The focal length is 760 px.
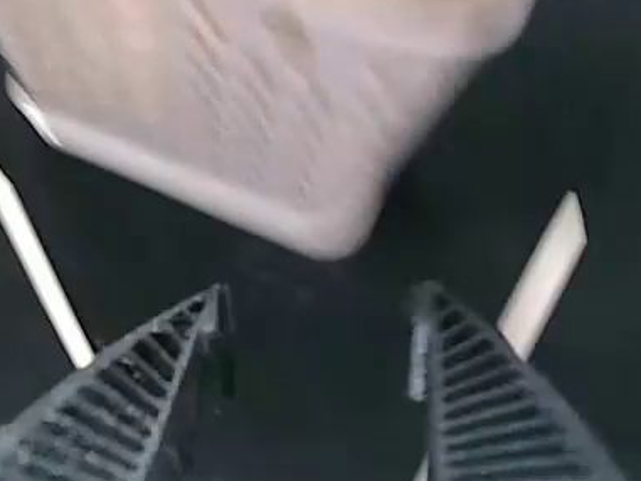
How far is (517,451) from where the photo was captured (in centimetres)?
9.0

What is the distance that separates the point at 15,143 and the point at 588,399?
22.4 cm

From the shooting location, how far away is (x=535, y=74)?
30.4 centimetres

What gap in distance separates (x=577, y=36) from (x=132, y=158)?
184 millimetres

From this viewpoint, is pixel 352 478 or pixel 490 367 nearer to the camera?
pixel 490 367

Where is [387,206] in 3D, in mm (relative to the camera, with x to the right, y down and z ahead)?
(25, -13, 286)

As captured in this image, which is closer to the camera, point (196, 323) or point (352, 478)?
point (196, 323)

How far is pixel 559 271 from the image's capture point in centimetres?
28.6

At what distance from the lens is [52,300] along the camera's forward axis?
10.34 inches

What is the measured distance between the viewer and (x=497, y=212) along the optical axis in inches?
11.45

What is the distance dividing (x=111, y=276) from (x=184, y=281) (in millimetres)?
25

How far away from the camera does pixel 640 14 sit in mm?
314

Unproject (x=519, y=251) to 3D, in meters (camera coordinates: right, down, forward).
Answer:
(0.073, 0.004, 0.289)

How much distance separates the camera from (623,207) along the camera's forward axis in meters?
0.296

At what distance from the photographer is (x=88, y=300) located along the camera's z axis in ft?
0.868

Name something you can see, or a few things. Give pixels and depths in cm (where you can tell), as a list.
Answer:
- basket (244, 64)
- chopstick (32, 258): 26.4 cm

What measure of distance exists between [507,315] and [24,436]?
21.8 cm
